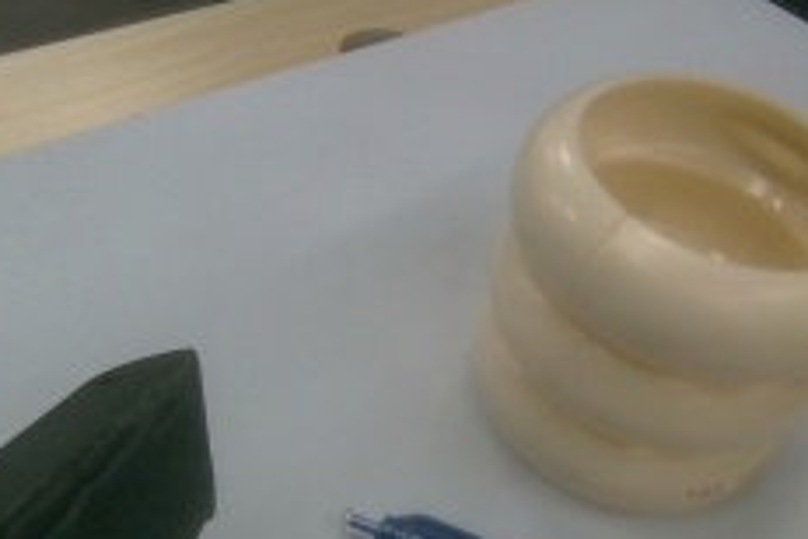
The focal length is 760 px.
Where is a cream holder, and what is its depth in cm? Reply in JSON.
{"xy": [697, 274], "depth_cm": 16.6}
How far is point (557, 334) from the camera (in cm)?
19.7
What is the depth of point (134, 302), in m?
0.256
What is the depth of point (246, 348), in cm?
25.2
